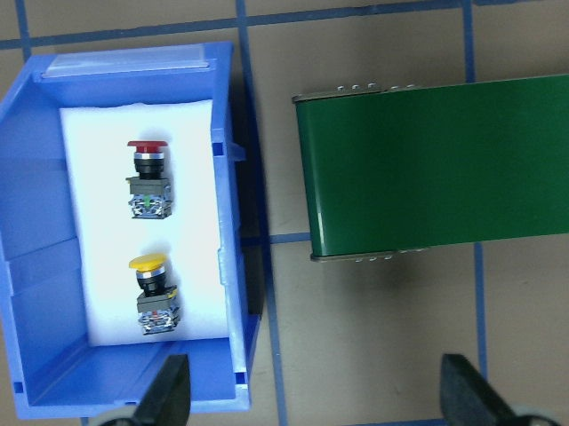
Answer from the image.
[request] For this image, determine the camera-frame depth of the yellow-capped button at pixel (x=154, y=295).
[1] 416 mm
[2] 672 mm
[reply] [1] 416 mm
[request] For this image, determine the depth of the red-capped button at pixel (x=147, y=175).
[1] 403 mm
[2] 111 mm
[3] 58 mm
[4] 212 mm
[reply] [1] 403 mm
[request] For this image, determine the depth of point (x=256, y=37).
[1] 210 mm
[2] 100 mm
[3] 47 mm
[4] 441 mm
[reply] [4] 441 mm
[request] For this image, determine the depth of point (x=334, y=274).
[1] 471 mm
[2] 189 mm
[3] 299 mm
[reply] [1] 471 mm
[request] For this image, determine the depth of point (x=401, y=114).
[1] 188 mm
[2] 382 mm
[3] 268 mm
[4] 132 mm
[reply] [2] 382 mm
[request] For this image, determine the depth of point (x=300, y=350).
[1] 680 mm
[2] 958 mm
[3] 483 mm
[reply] [3] 483 mm
